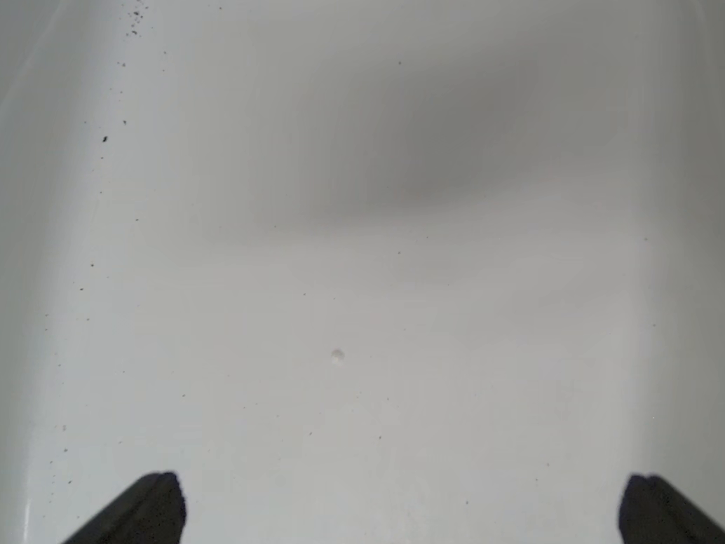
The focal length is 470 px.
What's the sideways correction so the jaws line up with the white plastic tub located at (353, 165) (meters)? Return JSON. Use signs: + is right.
=> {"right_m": -0.029}
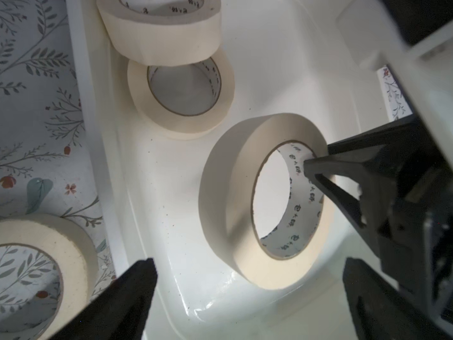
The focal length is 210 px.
What's the sideways correction so the jaws line up with the art tape roll located at (144, 19) (meters)? Return JSON. Count right as positive.
=> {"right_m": -0.088}
